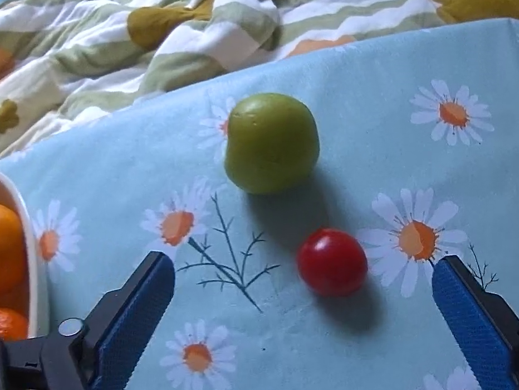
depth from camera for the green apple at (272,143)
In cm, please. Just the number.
16.1
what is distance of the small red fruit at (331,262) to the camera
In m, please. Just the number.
0.147
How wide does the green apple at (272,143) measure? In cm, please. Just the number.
4.6
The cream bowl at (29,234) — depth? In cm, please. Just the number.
14.1
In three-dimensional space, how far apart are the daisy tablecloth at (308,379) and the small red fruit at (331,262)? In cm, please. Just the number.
5.9
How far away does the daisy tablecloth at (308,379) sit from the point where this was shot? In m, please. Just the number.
0.138
